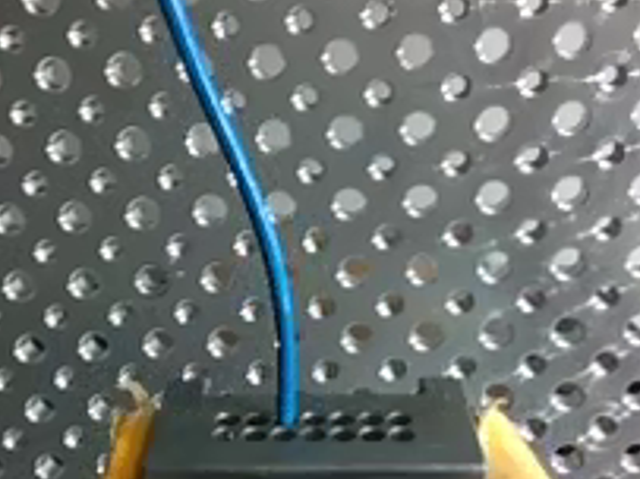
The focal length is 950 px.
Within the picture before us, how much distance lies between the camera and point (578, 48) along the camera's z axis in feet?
0.838

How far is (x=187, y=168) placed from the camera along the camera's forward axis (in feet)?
0.883

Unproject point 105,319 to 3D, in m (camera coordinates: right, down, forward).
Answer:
(-0.064, 0.024, 0.282)

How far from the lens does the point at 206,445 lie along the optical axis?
4.56 inches

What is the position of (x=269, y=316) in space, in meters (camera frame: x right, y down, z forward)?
(-0.015, 0.023, 0.278)

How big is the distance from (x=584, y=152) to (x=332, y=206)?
0.228 feet

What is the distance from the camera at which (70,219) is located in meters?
0.278

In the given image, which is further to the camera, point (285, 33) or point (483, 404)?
point (483, 404)

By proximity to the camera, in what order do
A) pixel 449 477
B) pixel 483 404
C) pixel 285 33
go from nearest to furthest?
pixel 449 477, pixel 285 33, pixel 483 404

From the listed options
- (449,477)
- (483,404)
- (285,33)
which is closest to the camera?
(449,477)

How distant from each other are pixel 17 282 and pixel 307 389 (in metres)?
0.093

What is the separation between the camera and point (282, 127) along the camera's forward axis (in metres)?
0.264

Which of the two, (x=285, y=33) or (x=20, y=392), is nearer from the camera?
(x=285, y=33)

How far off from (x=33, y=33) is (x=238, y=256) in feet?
0.271

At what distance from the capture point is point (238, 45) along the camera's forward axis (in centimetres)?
26.0

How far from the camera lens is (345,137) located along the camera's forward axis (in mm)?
265

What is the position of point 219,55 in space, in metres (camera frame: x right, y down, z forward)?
(-0.027, -0.050, 0.261)

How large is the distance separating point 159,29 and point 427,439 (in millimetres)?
178

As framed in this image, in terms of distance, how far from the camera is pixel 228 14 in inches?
10.20

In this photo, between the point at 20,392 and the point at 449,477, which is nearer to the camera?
the point at 449,477

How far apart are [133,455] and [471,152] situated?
16.3 centimetres

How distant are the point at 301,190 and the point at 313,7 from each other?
0.049 meters

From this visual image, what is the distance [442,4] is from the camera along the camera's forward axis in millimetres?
255
